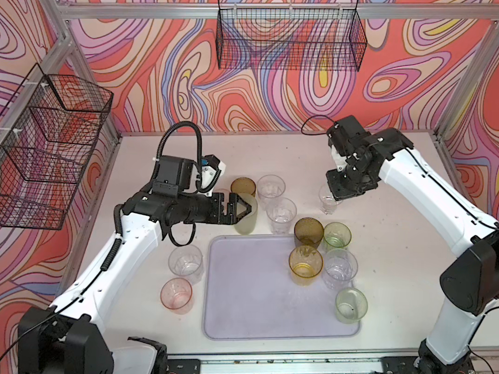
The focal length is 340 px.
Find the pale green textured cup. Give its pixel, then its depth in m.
(351, 303), 0.847 m
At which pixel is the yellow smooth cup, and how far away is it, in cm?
(305, 262), 91.6 cm
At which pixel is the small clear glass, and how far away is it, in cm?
(319, 306), 85.6 cm
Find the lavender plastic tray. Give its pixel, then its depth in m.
(251, 291), 0.870 m
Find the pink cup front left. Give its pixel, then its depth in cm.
(176, 294), 86.0 cm
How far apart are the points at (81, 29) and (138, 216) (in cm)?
69.1
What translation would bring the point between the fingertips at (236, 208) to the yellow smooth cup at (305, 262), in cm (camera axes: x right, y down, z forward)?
17.6, 15.9, 11.2
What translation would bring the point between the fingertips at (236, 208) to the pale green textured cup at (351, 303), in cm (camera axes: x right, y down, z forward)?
28.2, 24.0, 4.3
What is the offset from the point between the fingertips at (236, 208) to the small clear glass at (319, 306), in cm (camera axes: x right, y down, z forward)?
20.4, 25.0, 5.2
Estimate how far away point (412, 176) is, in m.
0.54
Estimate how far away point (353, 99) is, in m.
1.17
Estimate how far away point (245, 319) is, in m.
0.83
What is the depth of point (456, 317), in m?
0.56
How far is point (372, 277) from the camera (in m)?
0.91
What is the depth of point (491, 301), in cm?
52.8
